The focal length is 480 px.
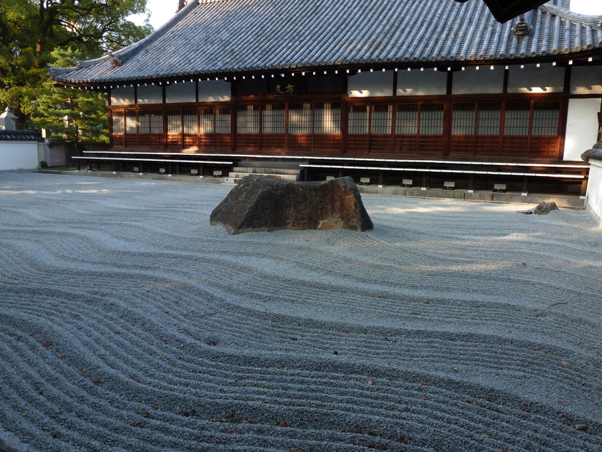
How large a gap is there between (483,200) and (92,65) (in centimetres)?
1729

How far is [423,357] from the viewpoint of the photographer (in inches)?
149

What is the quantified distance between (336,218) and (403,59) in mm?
7731

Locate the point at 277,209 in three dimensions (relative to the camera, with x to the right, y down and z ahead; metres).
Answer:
(-0.40, -0.28, 8.19)

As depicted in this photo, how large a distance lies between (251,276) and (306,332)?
179 centimetres

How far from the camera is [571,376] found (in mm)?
3537

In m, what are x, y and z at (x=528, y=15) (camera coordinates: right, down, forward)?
(6.81, -6.28, 14.57)

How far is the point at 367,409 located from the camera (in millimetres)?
3049

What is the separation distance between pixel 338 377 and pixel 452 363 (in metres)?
0.90

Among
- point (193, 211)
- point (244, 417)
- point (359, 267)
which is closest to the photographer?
point (244, 417)

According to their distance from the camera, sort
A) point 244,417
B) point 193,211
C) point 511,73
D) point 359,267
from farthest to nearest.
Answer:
point 511,73
point 193,211
point 359,267
point 244,417

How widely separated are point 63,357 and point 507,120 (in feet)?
45.1

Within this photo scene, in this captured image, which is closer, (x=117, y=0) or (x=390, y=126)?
(x=390, y=126)

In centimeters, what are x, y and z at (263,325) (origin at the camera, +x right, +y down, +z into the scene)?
(-34, 91, 442)

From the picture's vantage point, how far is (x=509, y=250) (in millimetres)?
7467

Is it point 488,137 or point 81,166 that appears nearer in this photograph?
point 488,137

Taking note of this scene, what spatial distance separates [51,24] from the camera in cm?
2645

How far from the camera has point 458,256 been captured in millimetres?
7087

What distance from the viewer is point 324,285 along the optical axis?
18.6ft

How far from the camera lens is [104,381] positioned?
3393mm

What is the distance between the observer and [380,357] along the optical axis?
3.78m

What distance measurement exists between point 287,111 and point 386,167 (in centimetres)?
443

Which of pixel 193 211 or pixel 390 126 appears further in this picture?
pixel 390 126
